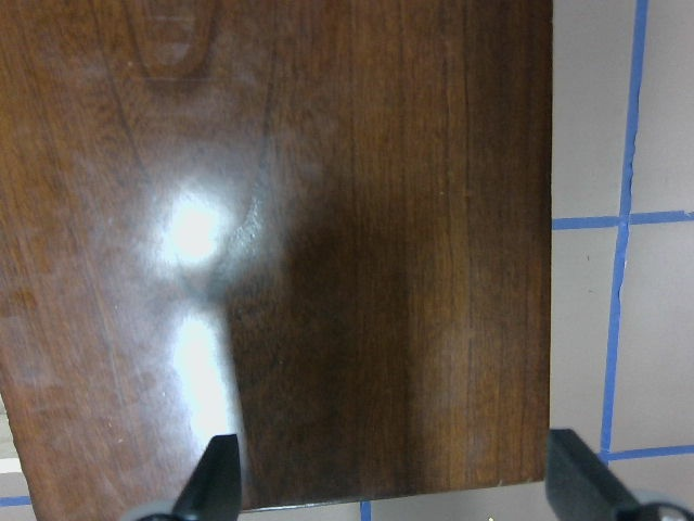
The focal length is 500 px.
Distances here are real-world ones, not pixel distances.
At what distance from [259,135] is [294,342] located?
9.4cm

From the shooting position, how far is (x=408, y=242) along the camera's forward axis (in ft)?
0.74

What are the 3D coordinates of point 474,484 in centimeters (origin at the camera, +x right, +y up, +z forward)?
(6.4, -11.4, 25.9)

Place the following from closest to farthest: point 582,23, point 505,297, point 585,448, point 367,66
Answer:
point 585,448 → point 367,66 → point 505,297 → point 582,23

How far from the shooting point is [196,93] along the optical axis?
0.20 meters

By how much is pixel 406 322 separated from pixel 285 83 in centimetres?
11.7

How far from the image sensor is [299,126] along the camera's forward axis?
20.9 cm

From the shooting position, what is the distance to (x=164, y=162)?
20.9cm

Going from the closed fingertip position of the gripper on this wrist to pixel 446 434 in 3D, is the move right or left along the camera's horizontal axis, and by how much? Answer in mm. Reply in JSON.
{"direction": "right", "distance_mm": 35}

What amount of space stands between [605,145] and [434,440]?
31.5 cm

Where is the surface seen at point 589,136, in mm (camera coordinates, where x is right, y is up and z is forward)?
(204, 107, 428)

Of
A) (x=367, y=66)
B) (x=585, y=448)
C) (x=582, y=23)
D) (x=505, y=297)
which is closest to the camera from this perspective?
(x=585, y=448)

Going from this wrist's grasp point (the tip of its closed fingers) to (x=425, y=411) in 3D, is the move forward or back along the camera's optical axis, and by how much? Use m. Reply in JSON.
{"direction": "forward", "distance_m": 0.086}

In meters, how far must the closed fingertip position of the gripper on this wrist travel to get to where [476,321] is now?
0.09

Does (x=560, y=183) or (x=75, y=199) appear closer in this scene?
(x=75, y=199)

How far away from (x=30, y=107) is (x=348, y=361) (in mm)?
171

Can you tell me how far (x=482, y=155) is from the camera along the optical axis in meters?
0.22

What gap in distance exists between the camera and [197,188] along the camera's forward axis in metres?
0.21

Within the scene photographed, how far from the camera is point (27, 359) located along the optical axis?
0.23m

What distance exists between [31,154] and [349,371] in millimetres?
164

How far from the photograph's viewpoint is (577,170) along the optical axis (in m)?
0.43

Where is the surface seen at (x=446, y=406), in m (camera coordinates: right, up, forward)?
(0.047, -0.070, 0.246)

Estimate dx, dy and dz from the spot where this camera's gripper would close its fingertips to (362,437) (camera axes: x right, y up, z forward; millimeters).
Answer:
(-6, -29, 87)

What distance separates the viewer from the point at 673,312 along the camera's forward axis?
471mm

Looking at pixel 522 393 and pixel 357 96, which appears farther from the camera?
pixel 522 393

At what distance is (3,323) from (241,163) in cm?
12.8

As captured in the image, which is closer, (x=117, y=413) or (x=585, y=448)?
(x=585, y=448)
